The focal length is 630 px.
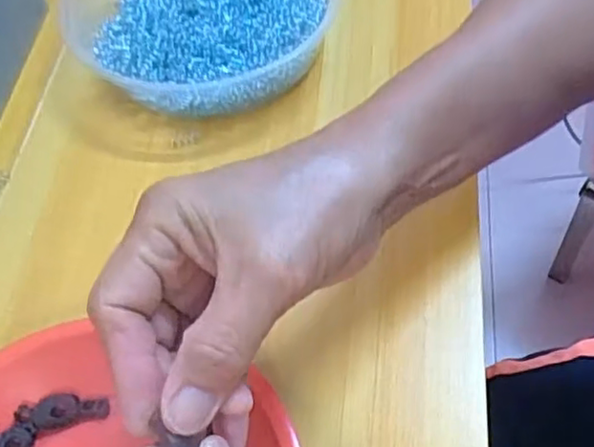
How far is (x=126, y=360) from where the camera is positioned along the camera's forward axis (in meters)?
0.216

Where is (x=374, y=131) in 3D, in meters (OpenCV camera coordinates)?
(0.030, -0.034, 0.247)

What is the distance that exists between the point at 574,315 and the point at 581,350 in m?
0.472

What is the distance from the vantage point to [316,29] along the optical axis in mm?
428

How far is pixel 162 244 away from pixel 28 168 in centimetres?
25.0

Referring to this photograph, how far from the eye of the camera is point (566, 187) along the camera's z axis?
1014mm

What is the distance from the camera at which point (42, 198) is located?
0.421 meters

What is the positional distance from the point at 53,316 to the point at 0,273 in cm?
5.0

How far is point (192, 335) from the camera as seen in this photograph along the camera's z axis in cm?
21.1

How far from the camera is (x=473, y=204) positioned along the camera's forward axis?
1.192ft

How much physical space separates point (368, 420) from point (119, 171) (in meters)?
0.231

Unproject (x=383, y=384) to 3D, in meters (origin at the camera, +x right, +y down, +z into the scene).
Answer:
(0.045, 0.084, 0.319)

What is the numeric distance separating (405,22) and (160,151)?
8.99 inches

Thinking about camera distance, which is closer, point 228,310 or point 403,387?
point 228,310

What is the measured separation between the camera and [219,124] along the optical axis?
43.8cm

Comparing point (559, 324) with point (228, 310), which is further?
point (559, 324)

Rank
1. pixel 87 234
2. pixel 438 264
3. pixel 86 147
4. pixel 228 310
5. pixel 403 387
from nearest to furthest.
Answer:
pixel 228 310
pixel 403 387
pixel 438 264
pixel 87 234
pixel 86 147

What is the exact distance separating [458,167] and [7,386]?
0.806ft

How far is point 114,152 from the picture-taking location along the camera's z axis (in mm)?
436

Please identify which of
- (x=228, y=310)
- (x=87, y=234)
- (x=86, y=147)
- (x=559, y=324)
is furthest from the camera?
(x=559, y=324)

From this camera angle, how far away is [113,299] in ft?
0.724

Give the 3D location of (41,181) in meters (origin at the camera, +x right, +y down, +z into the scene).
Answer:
(-0.163, -0.025, 0.429)

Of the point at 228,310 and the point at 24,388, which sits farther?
the point at 24,388
